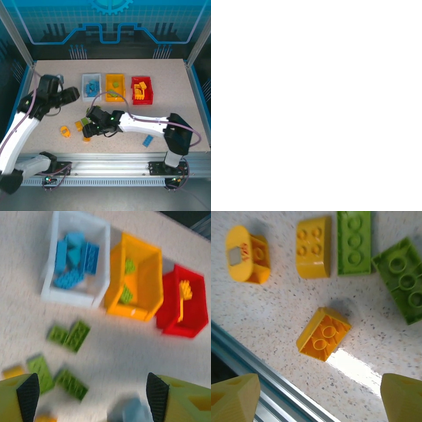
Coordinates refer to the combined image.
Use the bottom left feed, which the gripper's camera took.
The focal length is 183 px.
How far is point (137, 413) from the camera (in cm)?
18.7
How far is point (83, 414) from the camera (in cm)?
36.2
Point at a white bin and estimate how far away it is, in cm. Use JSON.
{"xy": [69, 298], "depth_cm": 35.3}
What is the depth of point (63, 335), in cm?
35.3
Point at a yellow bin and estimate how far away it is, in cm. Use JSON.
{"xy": [152, 280], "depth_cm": 44.1}
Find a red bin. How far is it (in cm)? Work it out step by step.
Location: (195, 305)
Endpoints: (178, 336), (191, 270)
Size in the image = sqrt((191 - 178)**2 + (336 - 270)**2) = 67 px
True size ~ 17.9 cm
Distance from the camera = focal length * true size / size in the image = 183 * 17.9 / 67 = 48.9 cm
